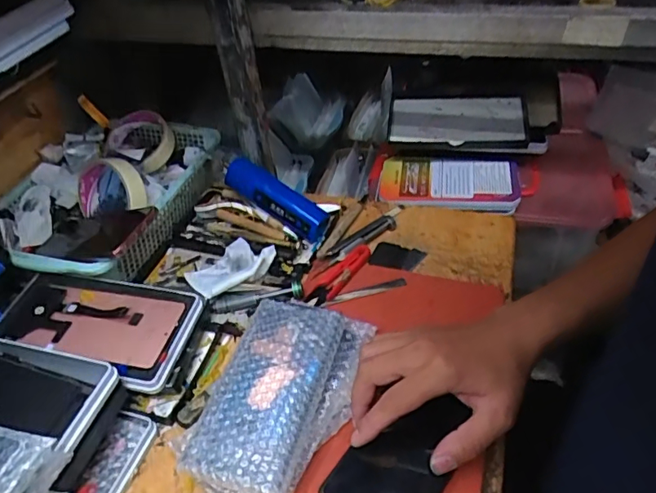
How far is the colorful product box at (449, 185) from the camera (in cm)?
67.4
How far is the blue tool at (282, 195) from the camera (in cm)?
61.7
